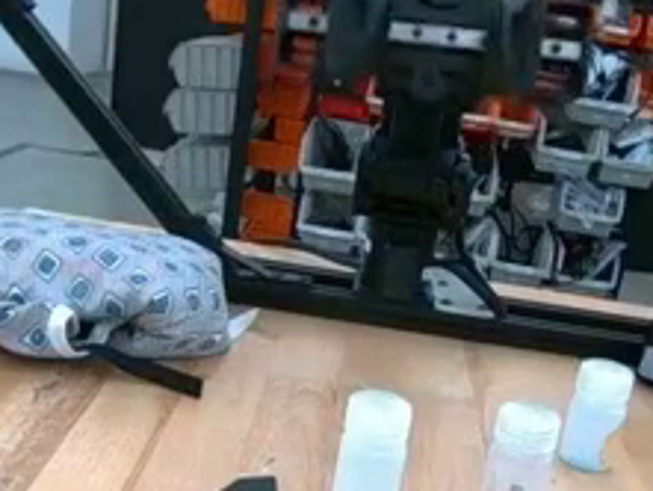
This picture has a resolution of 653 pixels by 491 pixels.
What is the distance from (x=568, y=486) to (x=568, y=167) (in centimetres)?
178.2

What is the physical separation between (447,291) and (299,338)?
147mm

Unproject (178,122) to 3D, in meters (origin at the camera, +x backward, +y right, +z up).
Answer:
(-2.923, -0.434, 0.356)

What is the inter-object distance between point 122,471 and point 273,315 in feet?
0.912

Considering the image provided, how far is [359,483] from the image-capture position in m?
0.459

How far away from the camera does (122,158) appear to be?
74.5cm

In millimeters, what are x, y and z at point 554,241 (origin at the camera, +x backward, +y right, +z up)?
(-2360, 567, 7)

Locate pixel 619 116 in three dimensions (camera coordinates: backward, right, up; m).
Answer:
(-2.217, 0.679, 0.293)

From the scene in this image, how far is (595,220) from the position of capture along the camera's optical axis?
89.37 inches

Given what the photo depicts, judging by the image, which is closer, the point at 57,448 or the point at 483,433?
the point at 57,448

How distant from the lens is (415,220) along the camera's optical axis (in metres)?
0.750

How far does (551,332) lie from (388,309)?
5.13 inches

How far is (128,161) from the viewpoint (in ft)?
2.444

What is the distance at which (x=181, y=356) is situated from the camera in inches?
24.52

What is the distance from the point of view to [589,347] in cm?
74.6

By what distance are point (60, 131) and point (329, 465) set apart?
11.989 ft

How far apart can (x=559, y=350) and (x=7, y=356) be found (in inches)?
16.18

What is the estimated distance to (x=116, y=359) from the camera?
0.593 meters

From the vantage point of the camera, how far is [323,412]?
587 millimetres

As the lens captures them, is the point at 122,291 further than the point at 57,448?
Yes
